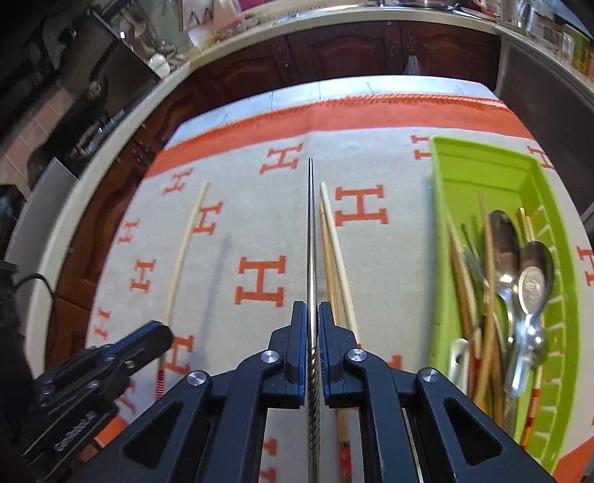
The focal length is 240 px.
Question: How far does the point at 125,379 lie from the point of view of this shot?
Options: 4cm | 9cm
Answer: 9cm

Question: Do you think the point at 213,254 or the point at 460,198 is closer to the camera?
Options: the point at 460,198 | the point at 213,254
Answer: the point at 460,198

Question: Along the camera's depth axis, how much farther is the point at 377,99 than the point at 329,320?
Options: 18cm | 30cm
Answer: 18cm

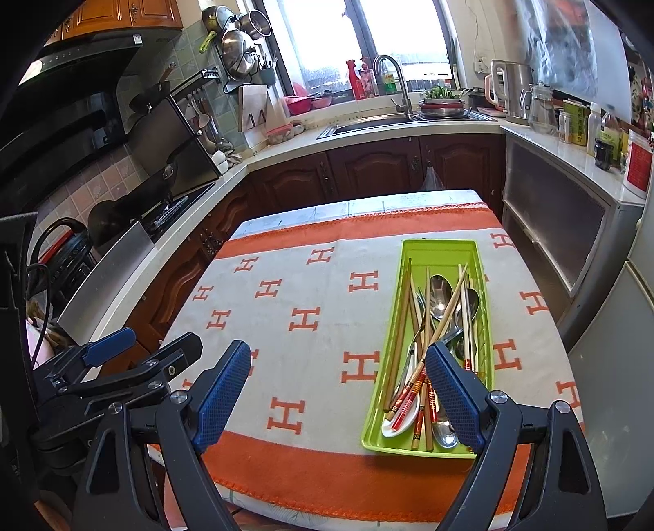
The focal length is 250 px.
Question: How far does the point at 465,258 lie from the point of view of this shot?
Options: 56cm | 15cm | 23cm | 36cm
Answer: 36cm

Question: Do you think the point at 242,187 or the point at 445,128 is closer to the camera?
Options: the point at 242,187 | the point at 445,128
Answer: the point at 445,128

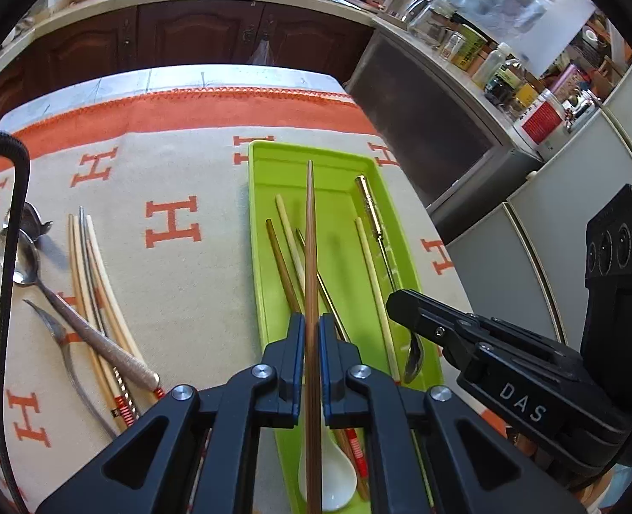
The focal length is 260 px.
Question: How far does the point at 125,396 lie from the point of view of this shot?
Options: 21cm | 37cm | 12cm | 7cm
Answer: 12cm

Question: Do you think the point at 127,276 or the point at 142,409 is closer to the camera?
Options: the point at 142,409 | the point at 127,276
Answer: the point at 142,409

